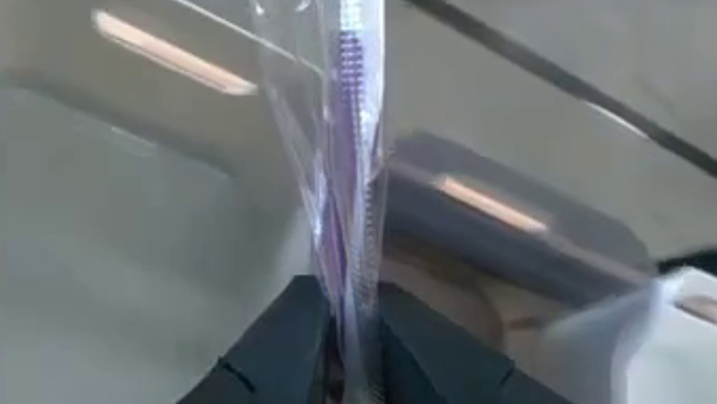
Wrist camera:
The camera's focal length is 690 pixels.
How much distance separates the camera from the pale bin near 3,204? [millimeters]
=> 222 millimeters
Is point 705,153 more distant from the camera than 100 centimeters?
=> Yes
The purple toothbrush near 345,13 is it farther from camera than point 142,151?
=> No
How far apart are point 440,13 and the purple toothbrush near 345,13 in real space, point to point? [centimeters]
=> 163 centimeters
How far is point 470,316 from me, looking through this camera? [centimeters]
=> 33 centimeters
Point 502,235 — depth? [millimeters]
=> 301 millimeters
